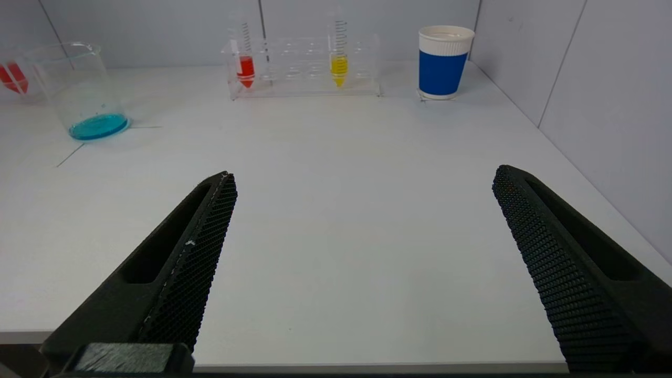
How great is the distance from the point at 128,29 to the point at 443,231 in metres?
0.689

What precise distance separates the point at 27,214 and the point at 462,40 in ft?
1.729

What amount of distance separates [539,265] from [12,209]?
443 millimetres

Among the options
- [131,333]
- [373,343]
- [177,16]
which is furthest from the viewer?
[177,16]

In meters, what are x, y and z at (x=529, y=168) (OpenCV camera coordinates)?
(0.204, -0.026, 0.363)

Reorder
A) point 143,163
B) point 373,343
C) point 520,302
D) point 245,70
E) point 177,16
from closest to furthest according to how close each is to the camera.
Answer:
point 373,343, point 520,302, point 143,163, point 245,70, point 177,16

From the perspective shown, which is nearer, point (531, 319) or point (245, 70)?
point (531, 319)

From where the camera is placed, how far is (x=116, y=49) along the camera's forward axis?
0.664 metres

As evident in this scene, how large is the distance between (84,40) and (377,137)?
624mm

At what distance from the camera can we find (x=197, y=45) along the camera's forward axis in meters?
0.659

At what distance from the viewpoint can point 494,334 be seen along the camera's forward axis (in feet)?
0.716

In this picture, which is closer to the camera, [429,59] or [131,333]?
[131,333]

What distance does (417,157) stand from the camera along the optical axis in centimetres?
38.6

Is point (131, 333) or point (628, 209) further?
point (628, 209)

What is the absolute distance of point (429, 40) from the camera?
1.511 feet

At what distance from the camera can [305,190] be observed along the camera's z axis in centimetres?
34.4

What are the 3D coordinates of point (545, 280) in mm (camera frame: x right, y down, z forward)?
(57, 24, 93)

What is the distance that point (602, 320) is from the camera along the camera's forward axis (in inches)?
2.85

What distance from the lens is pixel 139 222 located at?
312mm

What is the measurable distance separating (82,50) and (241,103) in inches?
8.15

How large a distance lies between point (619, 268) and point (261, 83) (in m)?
0.535

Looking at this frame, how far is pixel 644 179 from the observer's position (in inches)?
11.04

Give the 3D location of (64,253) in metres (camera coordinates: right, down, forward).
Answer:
(-0.229, 0.050, 0.283)
